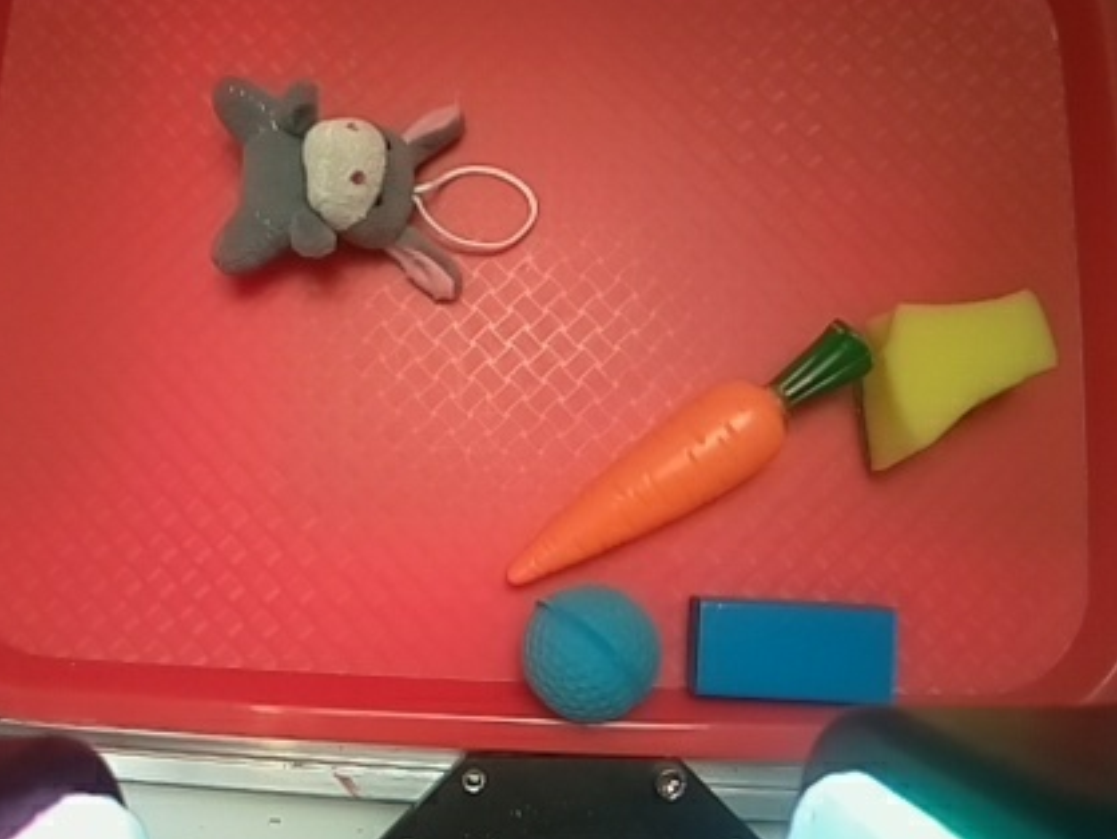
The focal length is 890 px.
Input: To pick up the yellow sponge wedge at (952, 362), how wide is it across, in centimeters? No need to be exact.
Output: About 4 cm.
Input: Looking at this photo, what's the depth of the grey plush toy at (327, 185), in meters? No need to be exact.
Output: 0.27 m, roughly.
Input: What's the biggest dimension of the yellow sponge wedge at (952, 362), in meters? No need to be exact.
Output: close to 0.06 m
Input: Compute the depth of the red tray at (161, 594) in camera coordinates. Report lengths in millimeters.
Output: Close to 292 mm.
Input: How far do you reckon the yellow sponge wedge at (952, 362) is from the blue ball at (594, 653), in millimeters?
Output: Roughly 138 mm.
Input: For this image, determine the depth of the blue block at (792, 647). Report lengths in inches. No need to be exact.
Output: About 11 in.
